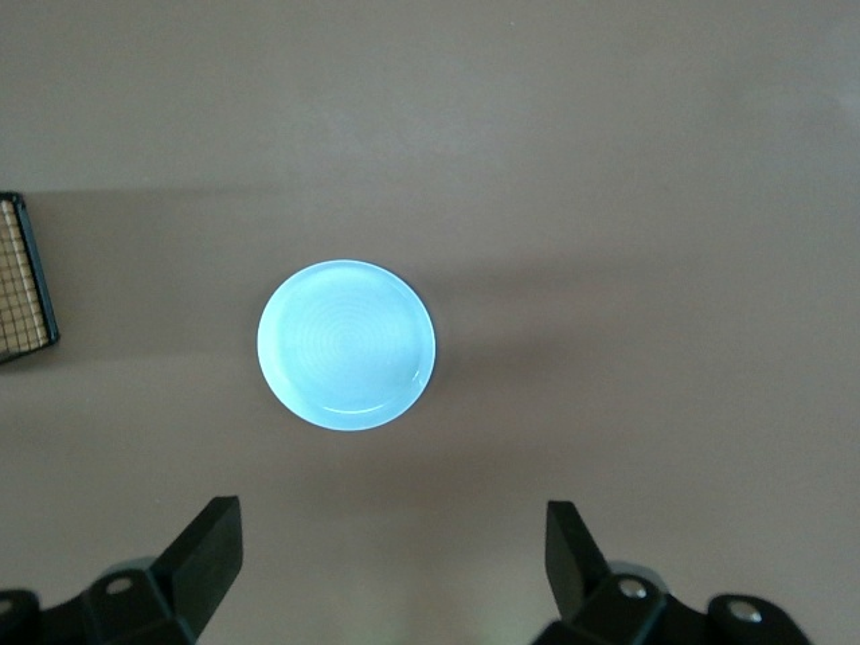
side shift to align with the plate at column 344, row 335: left 8.0cm
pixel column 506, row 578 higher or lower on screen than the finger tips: lower
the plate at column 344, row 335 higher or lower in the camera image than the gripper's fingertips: higher
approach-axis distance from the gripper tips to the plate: 39.7cm
